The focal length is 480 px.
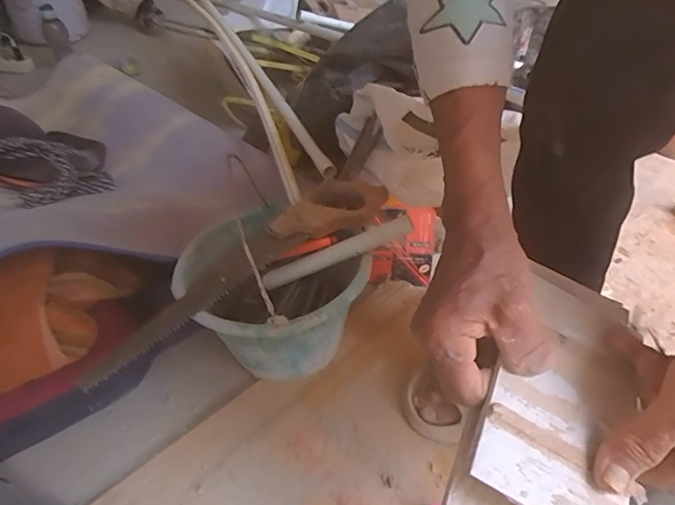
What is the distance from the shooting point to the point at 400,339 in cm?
72.8

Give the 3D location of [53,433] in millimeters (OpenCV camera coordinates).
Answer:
(-378, 241, 634)

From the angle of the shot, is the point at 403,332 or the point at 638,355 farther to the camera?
the point at 403,332

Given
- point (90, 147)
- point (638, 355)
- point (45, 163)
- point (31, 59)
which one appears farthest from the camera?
point (31, 59)

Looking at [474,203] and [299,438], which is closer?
[474,203]

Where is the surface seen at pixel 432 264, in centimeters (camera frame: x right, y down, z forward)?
(16.0, 2.0, 80.7)

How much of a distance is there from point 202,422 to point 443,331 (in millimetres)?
466

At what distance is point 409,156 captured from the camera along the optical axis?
2.220ft

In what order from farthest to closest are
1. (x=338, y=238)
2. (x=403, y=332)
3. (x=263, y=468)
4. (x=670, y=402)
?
(x=403, y=332), (x=338, y=238), (x=263, y=468), (x=670, y=402)

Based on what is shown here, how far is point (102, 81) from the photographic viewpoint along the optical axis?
1351 mm

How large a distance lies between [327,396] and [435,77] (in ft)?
1.51

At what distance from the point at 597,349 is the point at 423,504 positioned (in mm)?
337

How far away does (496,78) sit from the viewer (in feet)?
1.08

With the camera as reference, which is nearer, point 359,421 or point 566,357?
point 566,357

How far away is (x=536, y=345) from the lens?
294mm

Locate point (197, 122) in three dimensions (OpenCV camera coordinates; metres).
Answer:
(-0.336, -0.314, 1.146)

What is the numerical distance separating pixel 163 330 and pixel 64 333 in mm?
132

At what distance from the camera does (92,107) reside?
3.998ft

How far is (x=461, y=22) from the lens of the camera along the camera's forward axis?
31.7cm

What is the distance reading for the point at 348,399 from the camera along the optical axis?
65.2 cm

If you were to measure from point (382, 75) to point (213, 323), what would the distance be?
0.53 meters

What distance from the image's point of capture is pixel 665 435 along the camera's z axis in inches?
10.09

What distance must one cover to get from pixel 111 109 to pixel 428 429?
1.08 meters
